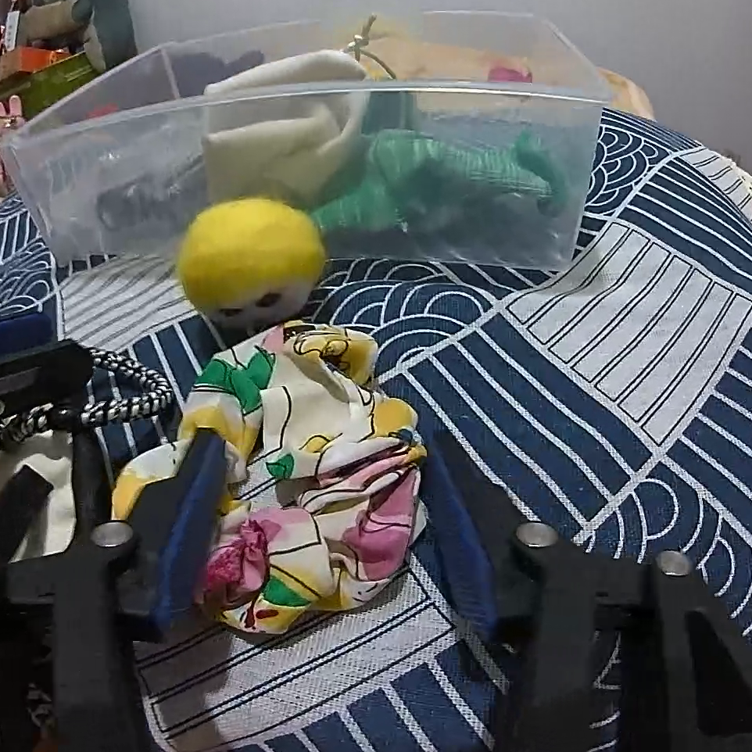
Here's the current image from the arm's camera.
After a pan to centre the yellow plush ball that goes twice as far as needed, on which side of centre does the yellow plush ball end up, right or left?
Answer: Right
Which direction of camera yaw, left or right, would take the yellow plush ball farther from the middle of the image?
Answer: Right
